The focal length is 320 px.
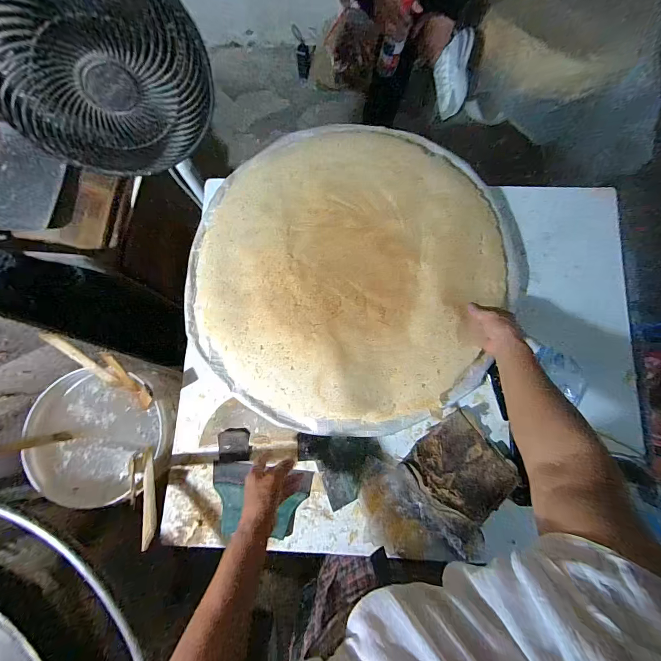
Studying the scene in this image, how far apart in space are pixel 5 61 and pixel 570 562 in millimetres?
759

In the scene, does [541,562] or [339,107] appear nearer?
[541,562]

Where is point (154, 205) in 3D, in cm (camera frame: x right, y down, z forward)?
(-58.4, -41.6, 104.8)

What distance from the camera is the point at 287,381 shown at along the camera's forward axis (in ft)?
2.016

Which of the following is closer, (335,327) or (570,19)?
(335,327)

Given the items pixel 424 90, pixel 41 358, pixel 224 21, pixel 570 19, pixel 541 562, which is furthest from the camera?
pixel 224 21

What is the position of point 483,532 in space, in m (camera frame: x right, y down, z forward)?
(0.277, 0.366, 0.570)

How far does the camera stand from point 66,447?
66.4cm

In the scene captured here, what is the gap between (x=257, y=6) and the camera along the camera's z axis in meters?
1.492

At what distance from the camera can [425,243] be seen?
65.8cm

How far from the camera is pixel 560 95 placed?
119.9 cm

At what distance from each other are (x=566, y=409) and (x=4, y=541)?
89.4 cm

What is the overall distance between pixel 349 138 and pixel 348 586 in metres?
0.897

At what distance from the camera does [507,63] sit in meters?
1.226

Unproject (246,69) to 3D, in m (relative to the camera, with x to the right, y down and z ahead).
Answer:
(-0.432, -1.345, 1.623)

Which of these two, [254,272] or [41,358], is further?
[41,358]

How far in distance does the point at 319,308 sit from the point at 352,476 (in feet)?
1.123

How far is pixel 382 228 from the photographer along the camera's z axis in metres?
0.670

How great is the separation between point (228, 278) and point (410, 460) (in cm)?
51.4

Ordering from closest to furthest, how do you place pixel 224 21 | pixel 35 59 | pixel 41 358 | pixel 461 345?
pixel 35 59 < pixel 461 345 < pixel 41 358 < pixel 224 21

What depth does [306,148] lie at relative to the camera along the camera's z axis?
69.8 cm

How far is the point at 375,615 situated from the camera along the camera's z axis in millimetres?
292

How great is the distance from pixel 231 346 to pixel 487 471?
0.557m
